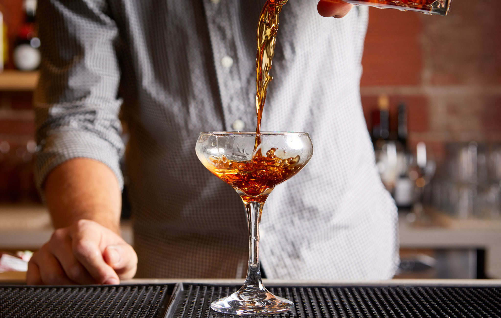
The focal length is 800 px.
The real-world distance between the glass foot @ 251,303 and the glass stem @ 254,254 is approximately 5.2 cm.
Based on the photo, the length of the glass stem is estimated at 8.9 cm.
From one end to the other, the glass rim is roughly 9.5 cm.
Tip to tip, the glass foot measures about 7.1 cm.
